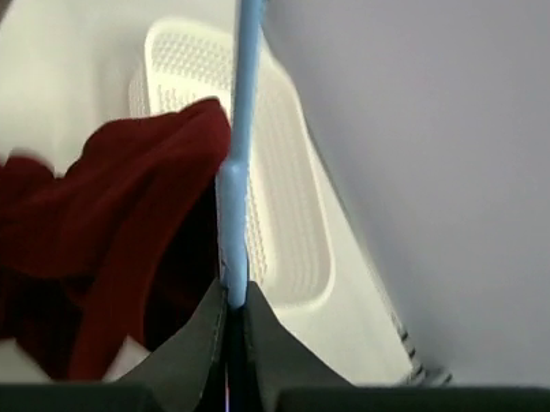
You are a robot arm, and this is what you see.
I'd like the distance from the camera to the surface at <418, 367>. [metres] -> 0.877 metres
I'd like the distance from the camera to the surface at <98, 2>. [metres] -> 0.668 metres
I'd like the distance from the camera to the surface at <475, 300>. [metres] -> 0.835 metres
I'd like the distance from the camera to the surface at <190, 17>. [metres] -> 0.780 metres
I'd like the distance from the camera to the surface at <378, 10>. [metres] -> 0.841 metres
I'd like the distance from the camera to the surface at <374, 197>. [metres] -> 0.908 metres
For this image, determine the depth of the surface at <17, 369>. [metres] -> 0.441 metres
